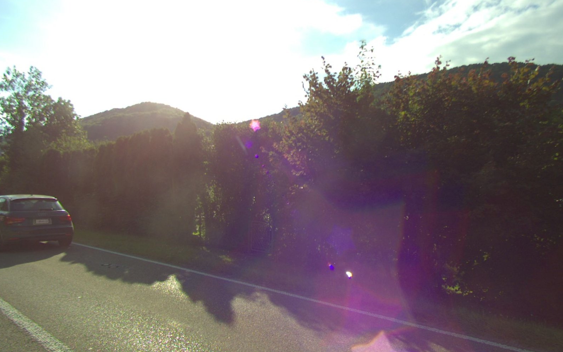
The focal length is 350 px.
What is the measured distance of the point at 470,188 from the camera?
7020mm

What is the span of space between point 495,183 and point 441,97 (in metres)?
2.72

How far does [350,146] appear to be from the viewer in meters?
7.19

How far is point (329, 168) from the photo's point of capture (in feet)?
24.3

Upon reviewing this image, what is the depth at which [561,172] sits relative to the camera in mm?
6162

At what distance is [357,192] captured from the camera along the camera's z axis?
6753 mm

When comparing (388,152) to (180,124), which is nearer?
(388,152)

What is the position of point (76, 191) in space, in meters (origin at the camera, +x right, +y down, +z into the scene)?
(-11.92, 0.85, 20.34)

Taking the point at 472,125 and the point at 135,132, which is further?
the point at 135,132

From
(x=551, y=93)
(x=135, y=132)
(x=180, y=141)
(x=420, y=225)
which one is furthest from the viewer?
(x=135, y=132)

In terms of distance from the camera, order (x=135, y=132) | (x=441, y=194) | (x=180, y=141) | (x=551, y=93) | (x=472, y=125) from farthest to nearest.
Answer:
(x=135, y=132) → (x=180, y=141) → (x=441, y=194) → (x=472, y=125) → (x=551, y=93)

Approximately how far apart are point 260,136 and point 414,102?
4332mm

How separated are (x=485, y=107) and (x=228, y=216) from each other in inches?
314

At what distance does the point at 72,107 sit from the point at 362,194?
39.1m

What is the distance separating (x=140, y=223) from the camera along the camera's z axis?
47.7 ft

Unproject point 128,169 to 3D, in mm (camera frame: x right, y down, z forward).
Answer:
(-6589, -289, 15086)

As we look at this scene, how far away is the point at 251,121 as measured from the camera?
11806 millimetres

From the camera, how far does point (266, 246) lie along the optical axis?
13.4 metres

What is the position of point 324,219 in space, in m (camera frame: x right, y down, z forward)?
(1.15, 1.13, 9.38)

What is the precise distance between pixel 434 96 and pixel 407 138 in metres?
1.07

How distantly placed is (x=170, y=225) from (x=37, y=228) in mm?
6442

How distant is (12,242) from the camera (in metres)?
7.84

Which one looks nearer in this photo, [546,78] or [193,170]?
[546,78]
